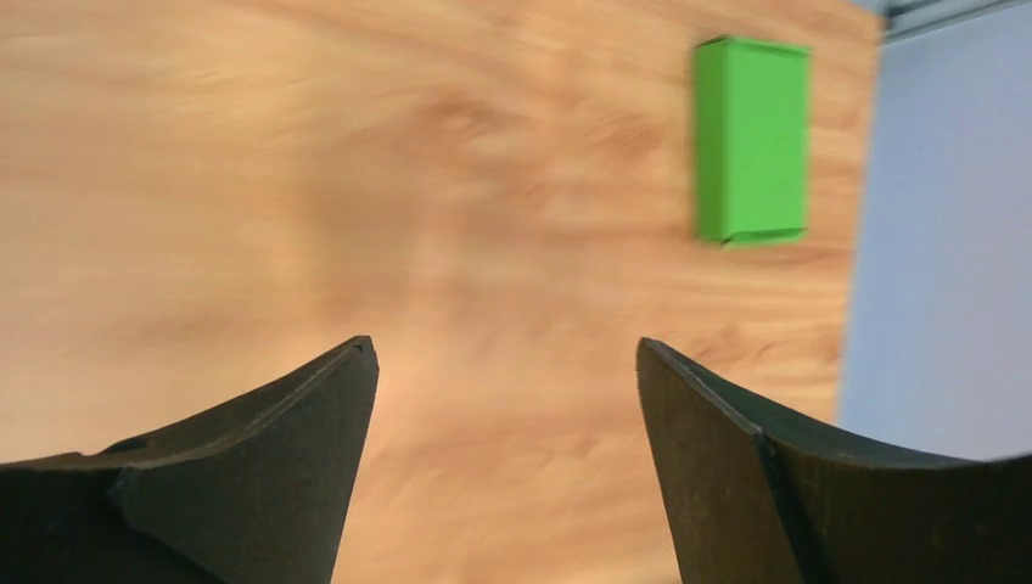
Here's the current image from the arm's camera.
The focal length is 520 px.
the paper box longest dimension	134 millimeters
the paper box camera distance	343 millimeters
